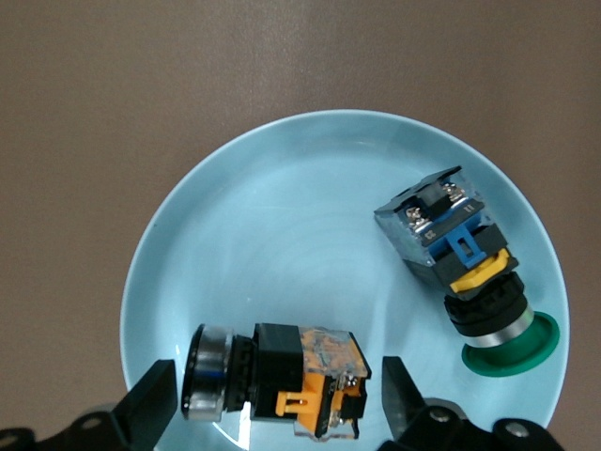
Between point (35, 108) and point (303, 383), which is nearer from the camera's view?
point (303, 383)

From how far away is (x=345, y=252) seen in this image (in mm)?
164

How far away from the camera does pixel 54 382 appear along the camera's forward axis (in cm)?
17.1

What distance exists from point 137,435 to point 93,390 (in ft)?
0.24

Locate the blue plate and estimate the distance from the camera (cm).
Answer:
[283,216], 16.4 cm

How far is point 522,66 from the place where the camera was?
16.3 centimetres

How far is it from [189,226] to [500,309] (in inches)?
5.09

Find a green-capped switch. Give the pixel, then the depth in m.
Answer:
(465, 273), 0.129 m

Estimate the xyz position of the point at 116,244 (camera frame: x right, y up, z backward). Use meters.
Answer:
(-0.087, -0.007, -0.168)

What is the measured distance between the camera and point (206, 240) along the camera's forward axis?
0.16 m

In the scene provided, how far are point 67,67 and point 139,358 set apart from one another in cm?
13.5

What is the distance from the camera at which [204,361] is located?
126 millimetres

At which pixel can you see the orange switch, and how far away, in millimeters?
(276, 381), 126 millimeters

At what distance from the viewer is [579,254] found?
0.17m

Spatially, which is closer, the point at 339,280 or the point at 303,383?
the point at 303,383

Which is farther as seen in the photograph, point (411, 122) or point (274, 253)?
point (274, 253)

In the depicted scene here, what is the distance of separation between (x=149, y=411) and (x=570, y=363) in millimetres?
183

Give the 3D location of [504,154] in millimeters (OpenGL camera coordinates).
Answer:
(92, 34, -165)

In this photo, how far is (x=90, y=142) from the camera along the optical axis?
166mm

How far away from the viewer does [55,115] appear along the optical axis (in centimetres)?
16.6
